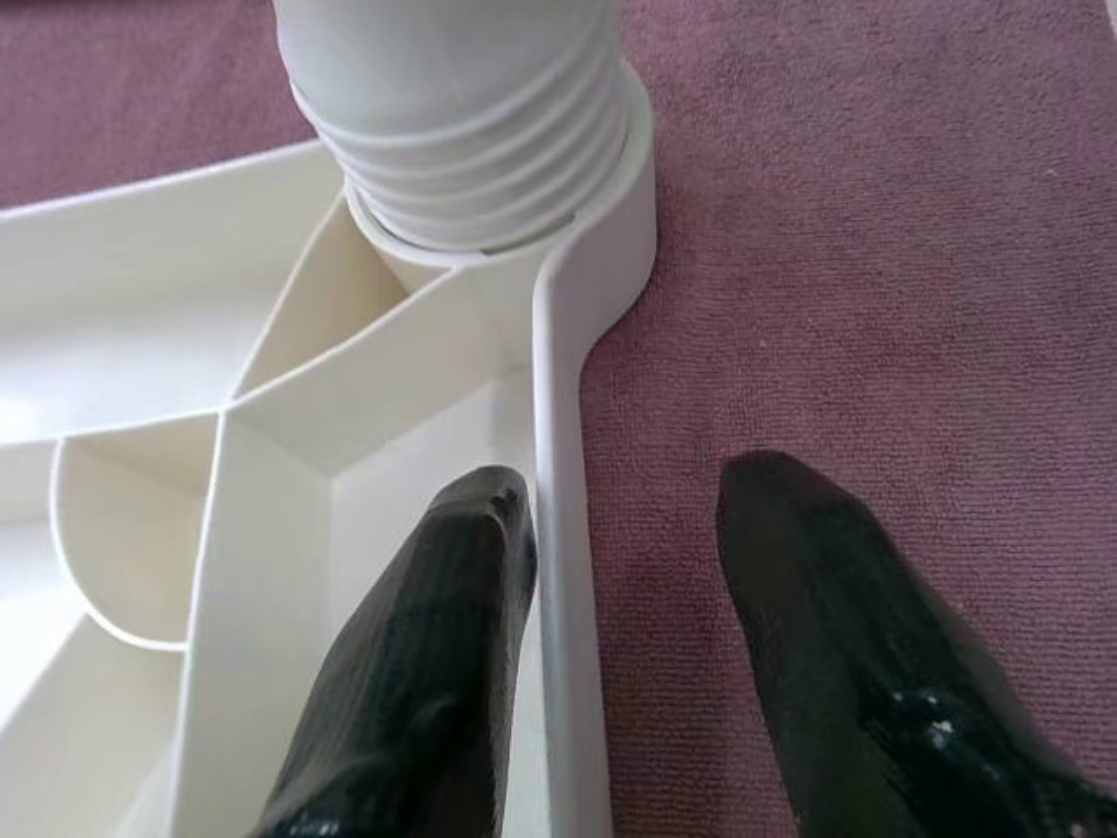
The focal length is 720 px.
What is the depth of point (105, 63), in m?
0.240
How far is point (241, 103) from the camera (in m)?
0.208
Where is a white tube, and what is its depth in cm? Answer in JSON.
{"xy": [472, 121], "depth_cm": 9.4}
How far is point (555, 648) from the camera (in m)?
0.091
